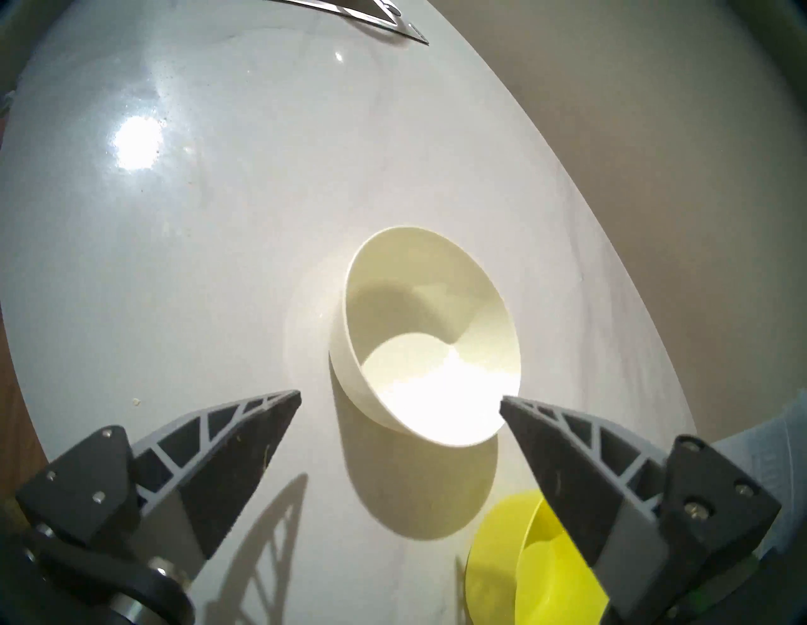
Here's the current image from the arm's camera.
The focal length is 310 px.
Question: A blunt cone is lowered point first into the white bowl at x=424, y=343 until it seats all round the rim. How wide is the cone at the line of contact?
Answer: Roughly 11.2 cm.

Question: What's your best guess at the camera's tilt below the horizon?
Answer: Roughly 47°.

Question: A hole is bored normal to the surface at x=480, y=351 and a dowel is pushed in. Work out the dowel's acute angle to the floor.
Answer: Roughly 8°.

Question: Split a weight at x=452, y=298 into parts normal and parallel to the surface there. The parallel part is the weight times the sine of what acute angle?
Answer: Roughly 82°.

